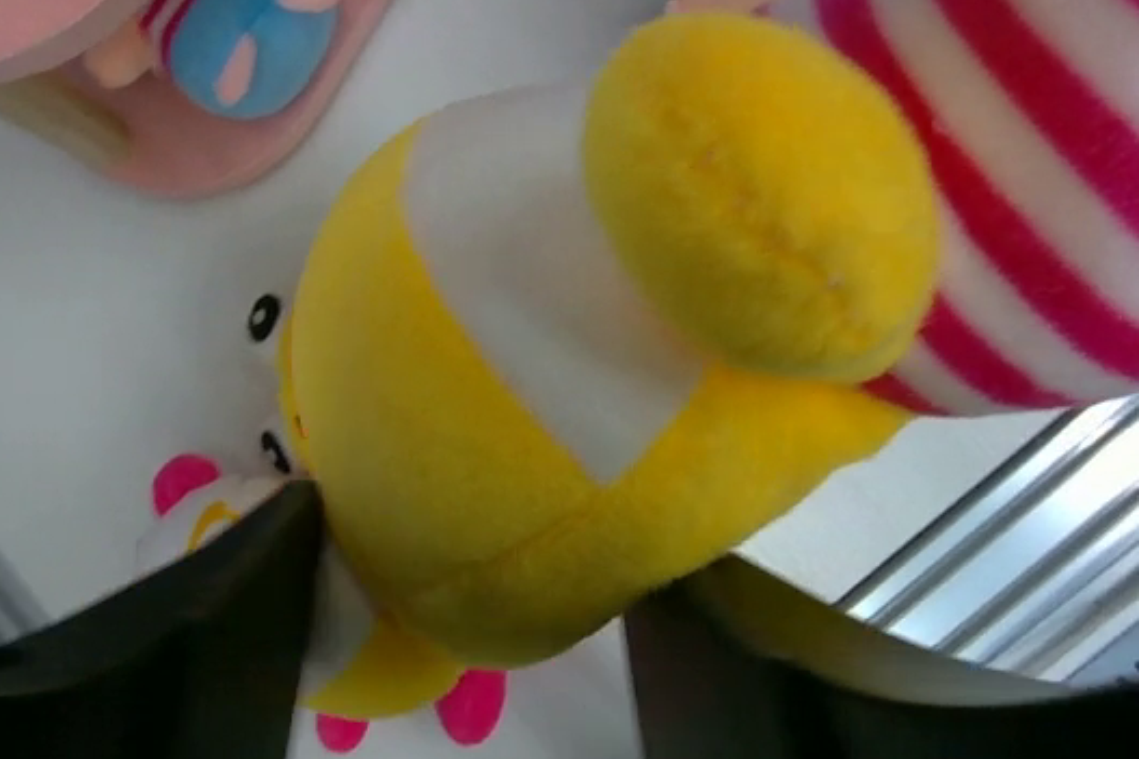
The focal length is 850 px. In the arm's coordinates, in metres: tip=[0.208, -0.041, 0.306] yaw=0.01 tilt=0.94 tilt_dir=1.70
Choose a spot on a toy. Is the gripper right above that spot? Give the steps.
Toy: pixel (238, 24)
Going straight down, the gripper lands at: (463, 503)
Error right in the picture ≈ -0.129 m
Error up in the picture ≈ 0.191 m
Picture right, in the arm's axes = (cos(yaw), sin(yaw)) = (cos(0.01), sin(0.01)) = (1.000, 0.010)
Picture up, in the arm's axes = (-sin(yaw), cos(yaw)) = (-0.010, 1.000)
Move = error right × picture right + error up × picture up = -0.129 × (1.000, 0.010) + 0.191 × (-0.010, 1.000) = (-0.131, 0.190) m
Goal = tip + move = (0.208, -0.041) + (-0.131, 0.190) = (0.077, 0.149) m
Length of the move = √((-0.131)² + 0.190²) = 0.231 m
Lined up (within 0.02 m)? 0.231 ≥ 0.02, so no
